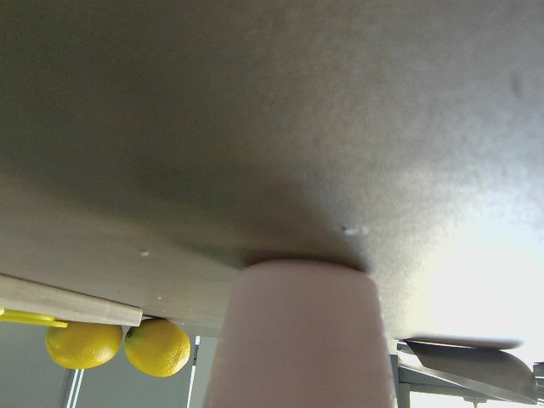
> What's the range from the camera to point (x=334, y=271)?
approximately 13.6cm
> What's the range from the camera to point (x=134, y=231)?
approximately 12.8cm
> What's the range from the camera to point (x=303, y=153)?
approximately 7.0cm
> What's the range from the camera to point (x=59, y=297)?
approximately 29.2cm
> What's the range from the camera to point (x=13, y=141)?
approximately 7.7cm
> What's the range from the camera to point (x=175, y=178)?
approximately 8.6cm
